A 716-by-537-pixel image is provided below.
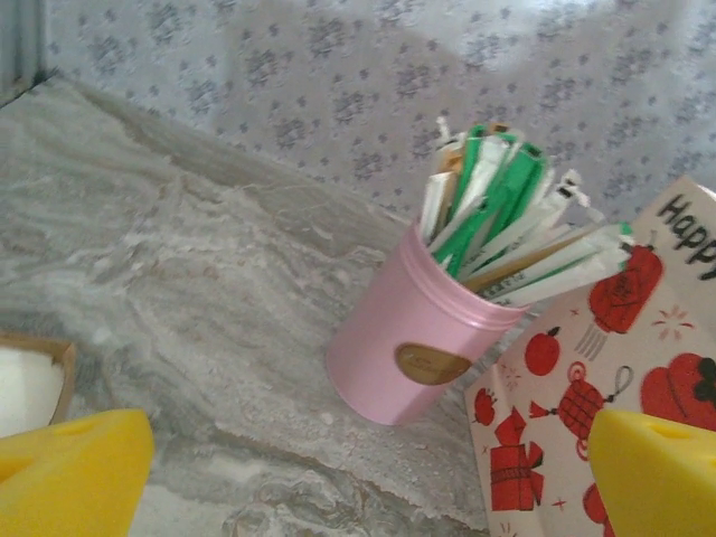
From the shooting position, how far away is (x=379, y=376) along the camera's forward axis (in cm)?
33.4

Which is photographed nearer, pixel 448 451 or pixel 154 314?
pixel 154 314

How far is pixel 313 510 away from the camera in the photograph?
0.960 ft

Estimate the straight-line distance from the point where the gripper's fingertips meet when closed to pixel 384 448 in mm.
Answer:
280

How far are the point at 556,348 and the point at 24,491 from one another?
33.5 cm

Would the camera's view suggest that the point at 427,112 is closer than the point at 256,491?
No

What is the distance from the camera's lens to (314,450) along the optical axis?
32.4 centimetres

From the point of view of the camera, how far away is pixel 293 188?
1.832 ft

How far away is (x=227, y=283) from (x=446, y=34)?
0.38 metres

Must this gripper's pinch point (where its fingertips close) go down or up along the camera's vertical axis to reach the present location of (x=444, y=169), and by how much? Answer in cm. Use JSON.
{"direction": "up", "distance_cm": 9.7}

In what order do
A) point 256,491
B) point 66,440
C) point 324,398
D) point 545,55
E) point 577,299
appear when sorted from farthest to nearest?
point 545,55 > point 324,398 > point 577,299 > point 256,491 > point 66,440

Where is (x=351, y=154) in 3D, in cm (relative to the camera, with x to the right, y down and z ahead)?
(-1.6, -15.8, 60.9)

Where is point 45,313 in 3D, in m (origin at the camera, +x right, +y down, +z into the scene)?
(-0.225, 0.032, 0.307)

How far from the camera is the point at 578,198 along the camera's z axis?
11.98 inches

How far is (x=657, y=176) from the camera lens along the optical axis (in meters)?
0.63

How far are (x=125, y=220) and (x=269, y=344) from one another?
177 millimetres

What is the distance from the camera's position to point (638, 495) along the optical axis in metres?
0.08

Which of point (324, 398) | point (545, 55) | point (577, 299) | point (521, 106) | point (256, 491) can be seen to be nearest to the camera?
point (256, 491)

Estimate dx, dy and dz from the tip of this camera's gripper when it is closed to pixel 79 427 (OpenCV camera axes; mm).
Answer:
(-54, -6, -12)

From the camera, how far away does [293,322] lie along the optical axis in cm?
40.2

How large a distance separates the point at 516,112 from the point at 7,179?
55.8 centimetres

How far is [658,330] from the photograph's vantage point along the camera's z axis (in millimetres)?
258

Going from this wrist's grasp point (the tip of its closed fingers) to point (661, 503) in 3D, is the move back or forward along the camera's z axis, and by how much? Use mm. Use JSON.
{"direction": "back", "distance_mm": 21}

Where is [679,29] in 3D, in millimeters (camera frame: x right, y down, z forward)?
(369, -280, 507)

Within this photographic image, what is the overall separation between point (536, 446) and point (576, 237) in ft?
0.52

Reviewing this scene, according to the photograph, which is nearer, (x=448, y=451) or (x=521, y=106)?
(x=448, y=451)

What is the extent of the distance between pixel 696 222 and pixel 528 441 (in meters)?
0.19
